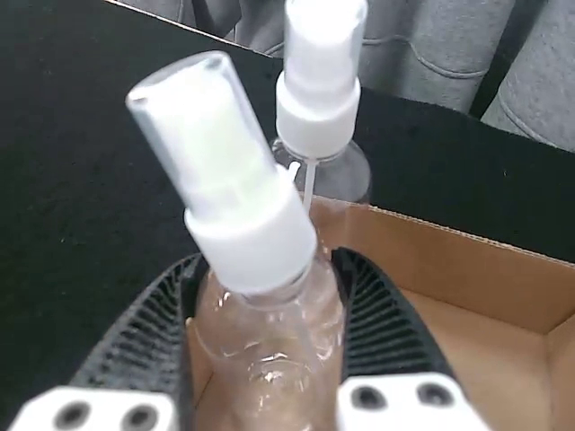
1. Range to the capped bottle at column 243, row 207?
86 millimeters
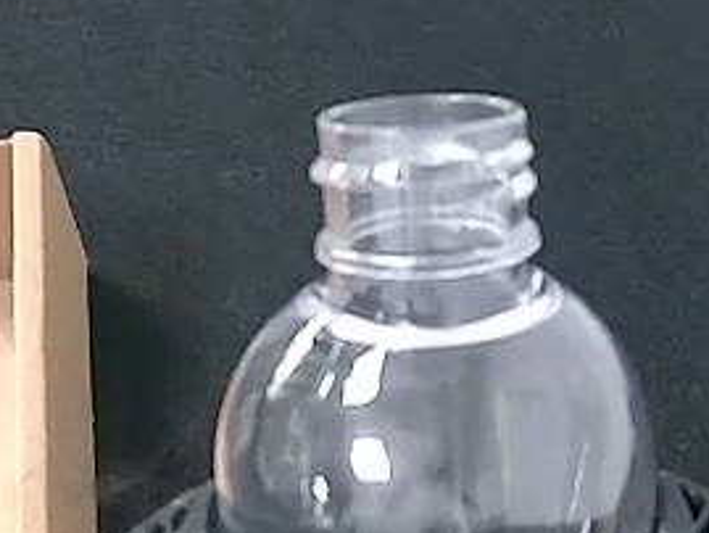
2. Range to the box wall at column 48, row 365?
267 millimeters
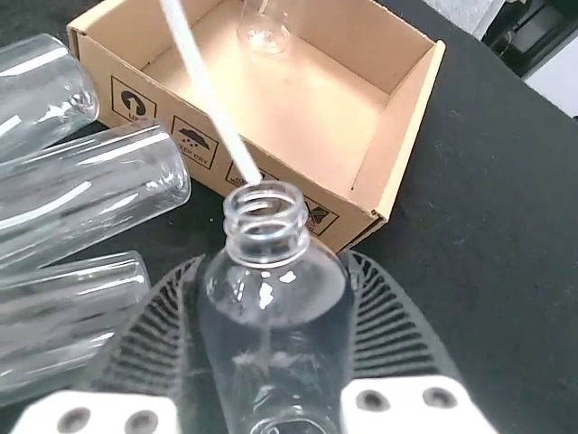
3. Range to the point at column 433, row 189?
279 millimeters
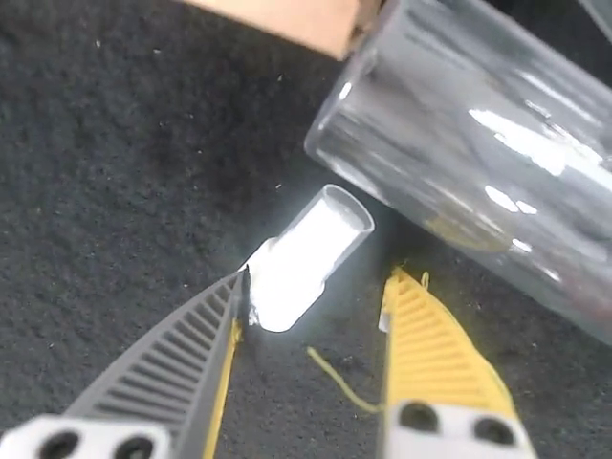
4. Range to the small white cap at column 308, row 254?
123 millimeters
